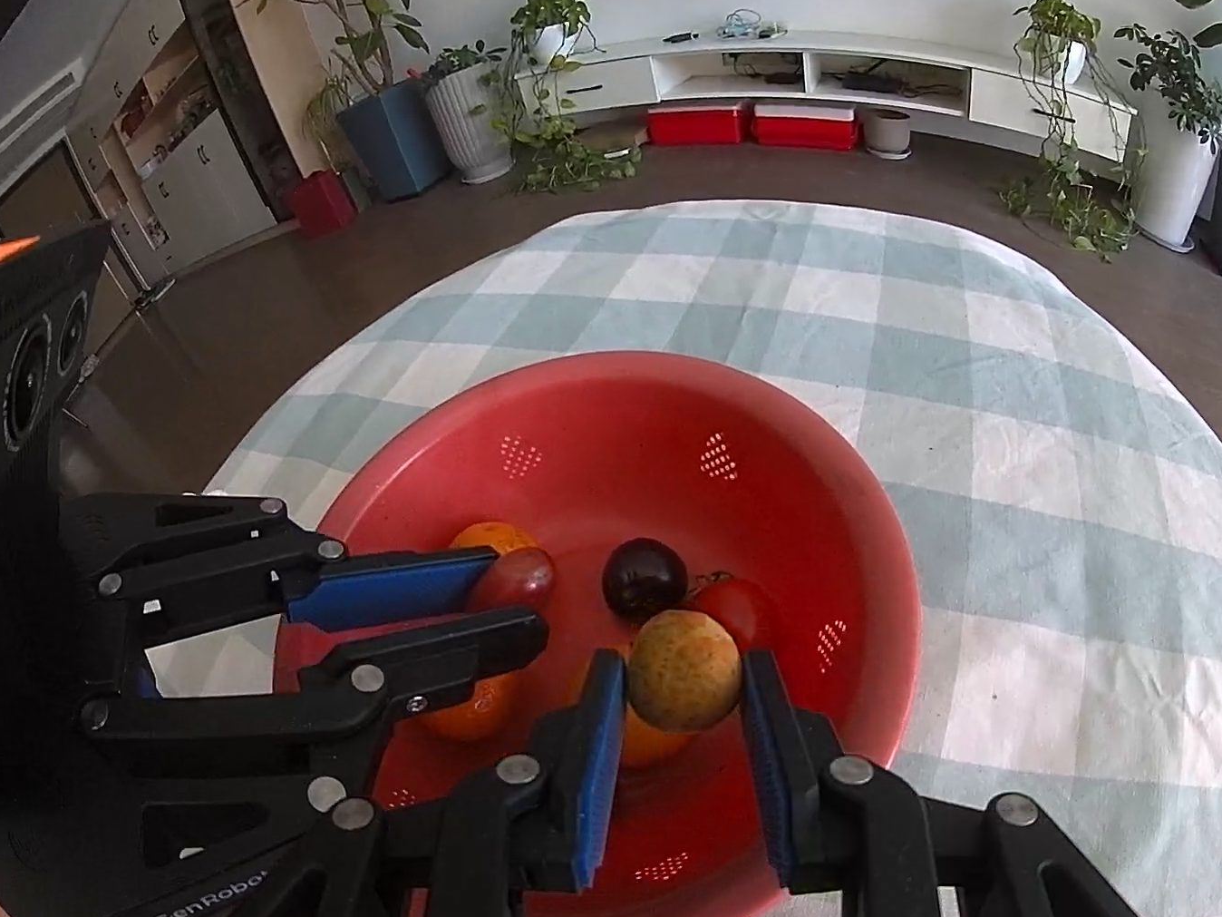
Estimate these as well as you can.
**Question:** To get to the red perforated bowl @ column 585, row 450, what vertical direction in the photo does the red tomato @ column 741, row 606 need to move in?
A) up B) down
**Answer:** A) up

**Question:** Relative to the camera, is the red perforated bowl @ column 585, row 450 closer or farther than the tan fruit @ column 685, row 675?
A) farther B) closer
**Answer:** A) farther

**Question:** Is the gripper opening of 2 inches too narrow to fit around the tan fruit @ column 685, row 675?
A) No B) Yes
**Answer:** A) No

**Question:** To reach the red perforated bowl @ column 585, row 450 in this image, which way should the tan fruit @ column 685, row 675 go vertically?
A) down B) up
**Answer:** B) up

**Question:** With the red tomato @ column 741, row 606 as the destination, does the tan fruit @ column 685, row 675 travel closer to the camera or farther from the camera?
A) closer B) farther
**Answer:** B) farther

